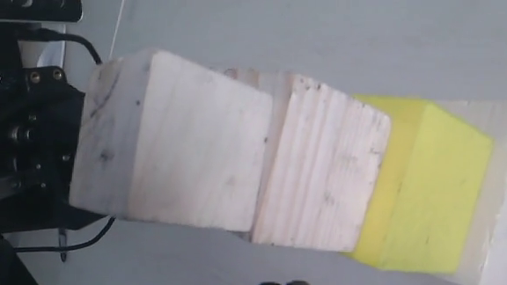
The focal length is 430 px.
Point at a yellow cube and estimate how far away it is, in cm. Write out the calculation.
Position in the image: (422, 207)
Endpoints: (416, 271), (426, 100)
Apparent size = √((426 - 416)² + (271 - 100)²) = 171 px
Actual size ≈ 6.5 cm
Distance from the camera = focal length · actual size / apparent size = 430 · 6.5 / 171 = 16.3 cm
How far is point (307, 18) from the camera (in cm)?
39.7
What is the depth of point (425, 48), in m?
0.31
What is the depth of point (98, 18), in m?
0.80
